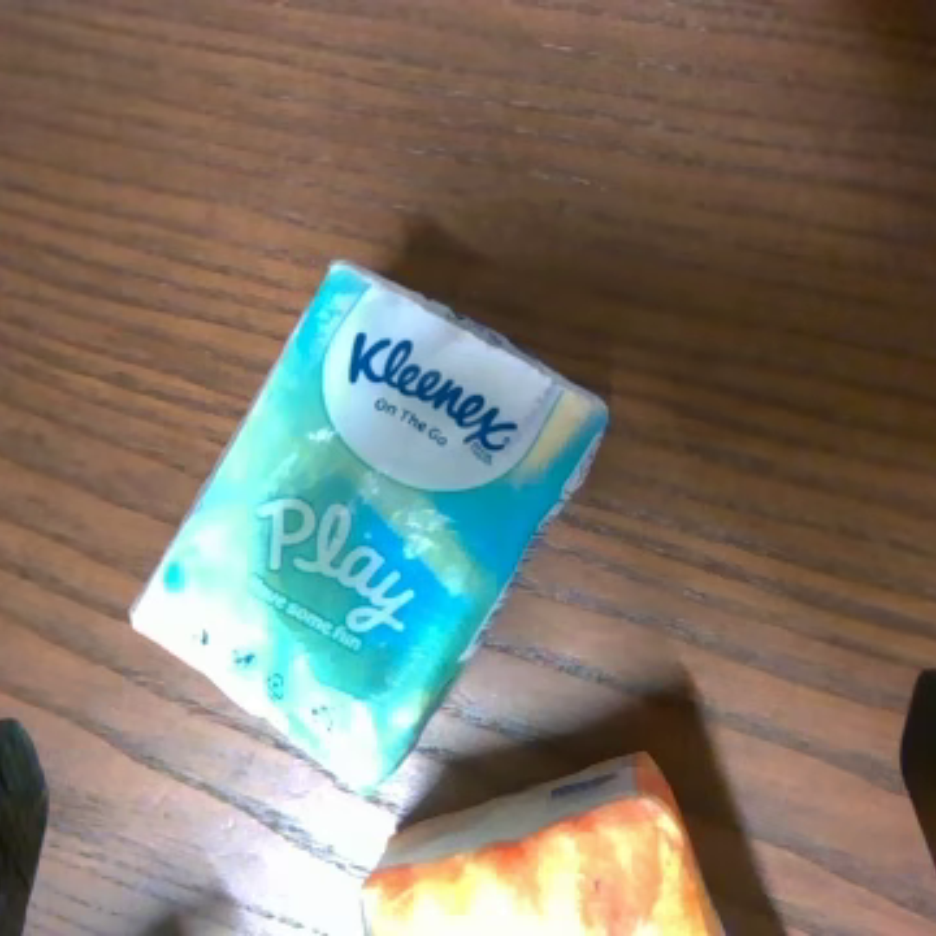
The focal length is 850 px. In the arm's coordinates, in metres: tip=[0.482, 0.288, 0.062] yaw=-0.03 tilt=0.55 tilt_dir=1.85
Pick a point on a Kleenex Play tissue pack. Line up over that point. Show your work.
Kleenex Play tissue pack: pixel (380, 549)
Spot straight below the gripper: (511, 681)
Gap right in the picture ≈ -0.017 m
Gap up in the picture ≈ 0.025 m
Picture right, in the arm's axes = (cos(yaw), sin(yaw)) = (cos(-0.03), sin(-0.03)) = (1.000, -0.030)
Picture up, in the arm's axes = (-sin(yaw), cos(yaw)) = (0.030, 1.000)
Move = gap right × picture right + gap up × picture up = -0.017 × (1.000, -0.030) + 0.025 × (0.030, 1.000) = (-0.016, 0.026) m
New position = tip + move = (0.482, 0.288) + (-0.016, 0.026) = (0.466, 0.314) m
Distance to move = √((-0.016)² + 0.026²) = 0.031 m
Lined up before the move (within 0.02 m)? 0.031 ≥ 0.02, so no
